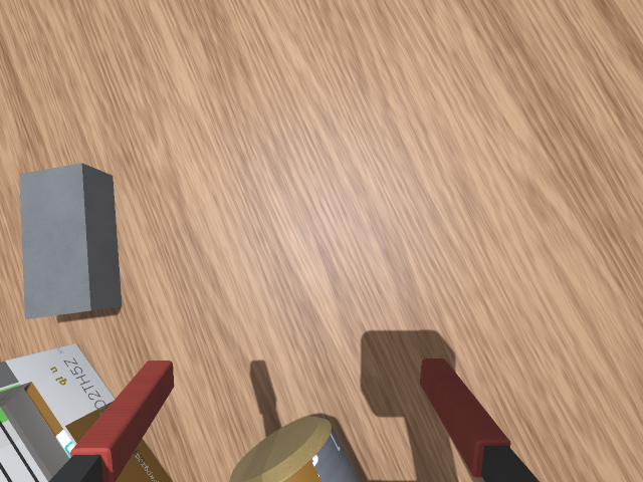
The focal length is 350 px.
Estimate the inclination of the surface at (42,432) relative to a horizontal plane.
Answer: 0°.
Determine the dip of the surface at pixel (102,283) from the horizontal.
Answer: 90°.
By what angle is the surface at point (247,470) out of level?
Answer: 90°.
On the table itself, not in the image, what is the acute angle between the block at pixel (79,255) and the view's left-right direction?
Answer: 82°.
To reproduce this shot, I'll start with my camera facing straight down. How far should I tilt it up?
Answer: 8°.
